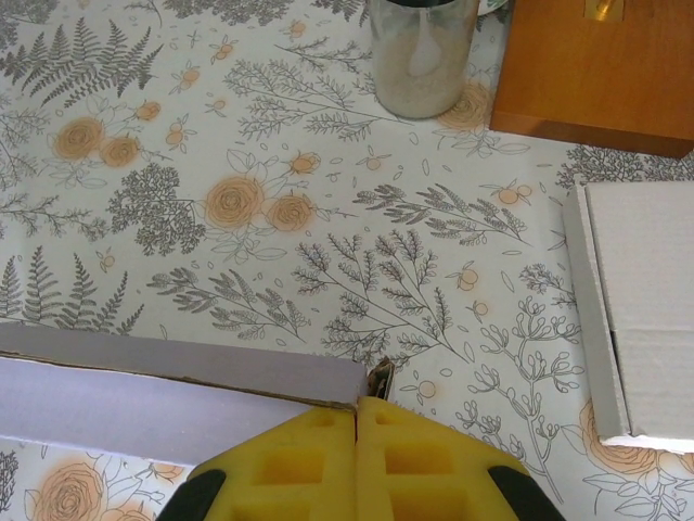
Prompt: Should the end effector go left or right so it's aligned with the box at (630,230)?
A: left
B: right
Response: B

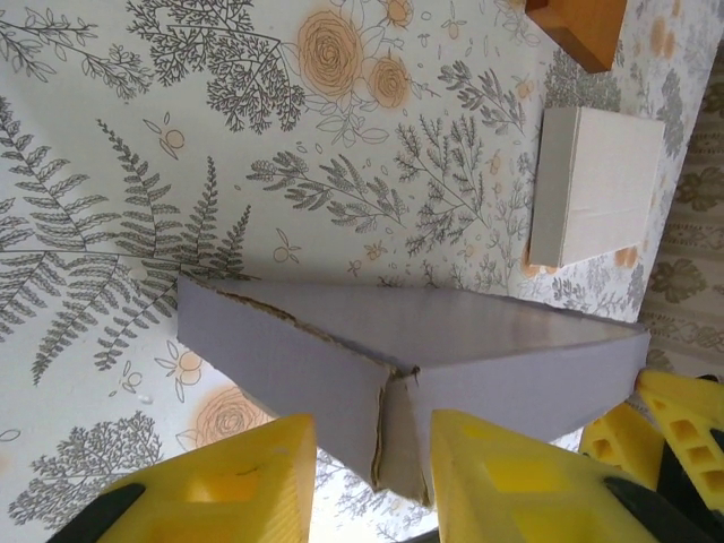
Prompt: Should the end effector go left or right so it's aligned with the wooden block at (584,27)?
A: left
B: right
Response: B

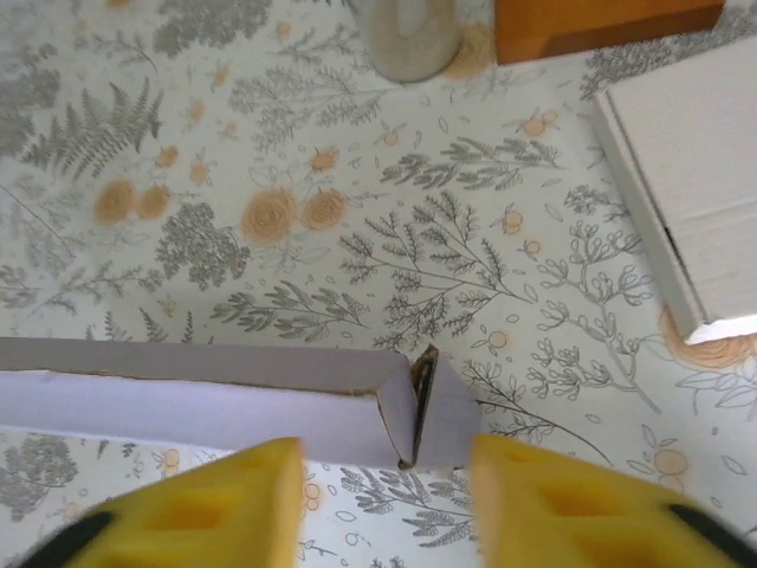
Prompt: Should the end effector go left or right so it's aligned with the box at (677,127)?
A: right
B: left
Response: A

